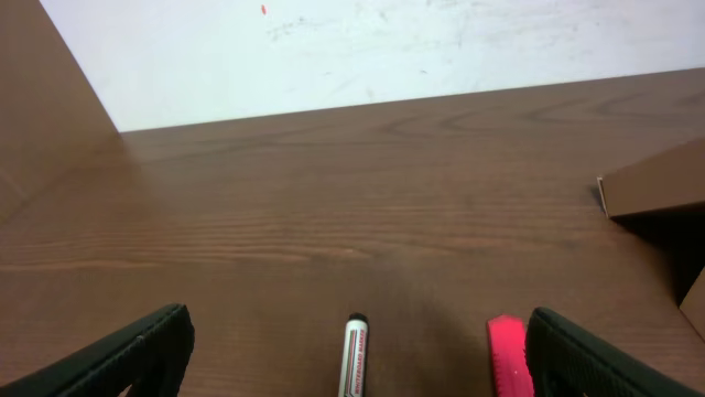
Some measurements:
In this image, the depth of the spot at pixel (664, 106) is roughly forty-five centimetres.
Relative to the camera, the spot at pixel (666, 303) sits at a depth of twenty-five centimetres.
From the lens, the spot at pixel (620, 180) is about thirty centimetres away.
The spot at pixel (631, 335) sits twenty-four centimetres from the camera.
Between the spot at pixel (85, 326) and the spot at pixel (620, 180), the distance is forty-eight centimetres.
Seen from the camera, of the spot at pixel (549, 206) and the spot at pixel (376, 334) the further one is the spot at pixel (549, 206).
The distance from the spot at pixel (376, 334) to the spot at pixel (666, 303) is twenty-one centimetres.
